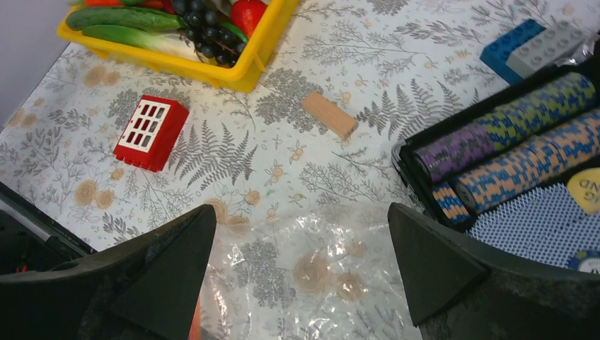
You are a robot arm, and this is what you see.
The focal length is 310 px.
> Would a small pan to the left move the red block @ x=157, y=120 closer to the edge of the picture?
no
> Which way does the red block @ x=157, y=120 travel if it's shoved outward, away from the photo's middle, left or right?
left
